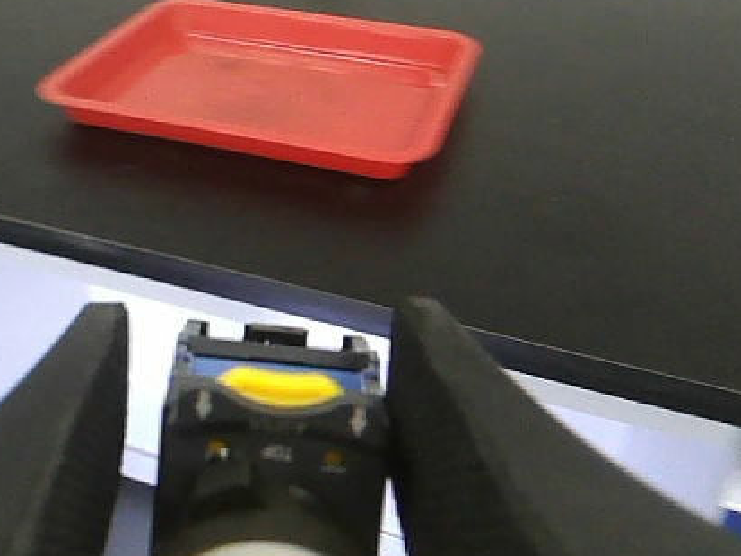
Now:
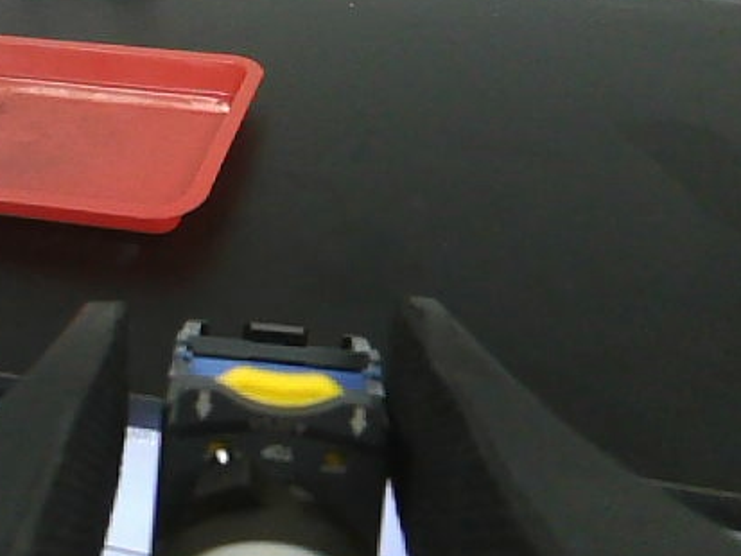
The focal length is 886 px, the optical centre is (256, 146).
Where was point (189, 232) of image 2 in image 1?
[412, 181]
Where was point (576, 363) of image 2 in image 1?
out of view
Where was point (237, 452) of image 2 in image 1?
on the gripper
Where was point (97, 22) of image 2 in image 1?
out of view
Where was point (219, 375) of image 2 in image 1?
on the gripper
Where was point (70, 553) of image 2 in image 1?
on the gripper
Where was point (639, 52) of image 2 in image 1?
out of view
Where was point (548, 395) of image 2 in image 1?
out of view
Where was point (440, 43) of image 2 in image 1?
[647, 34]
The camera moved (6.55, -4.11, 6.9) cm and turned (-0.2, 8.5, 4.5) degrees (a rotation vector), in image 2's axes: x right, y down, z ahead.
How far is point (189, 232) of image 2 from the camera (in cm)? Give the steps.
In image 1: (412, 181)
Lens distortion: small
With the camera's turn undone = (412, 181) rotated by (0.2, -8.5, -4.5) degrees = (281, 170)
Shift in x = 281 - 189 = 92 px
Pixels from centre = 281 - 256 = 25 px
Depth = (focal length * move right - pixels from centre * move ahead) / shift = (886 * 6.55 - 25 * 6.9) / 92 = (5803.3 - 172.5) / 92 = 5630.8 / 92 = 61.2 cm
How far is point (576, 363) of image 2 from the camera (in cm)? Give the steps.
In image 1: out of view, so can't triangulate
Estimated depth: about 50.0 cm
